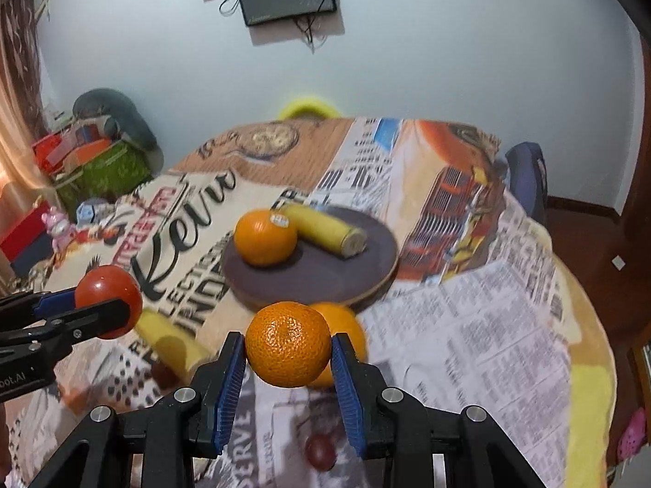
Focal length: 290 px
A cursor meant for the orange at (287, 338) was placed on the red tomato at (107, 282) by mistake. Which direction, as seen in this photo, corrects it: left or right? Right
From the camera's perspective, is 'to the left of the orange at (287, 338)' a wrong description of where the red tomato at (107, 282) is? No
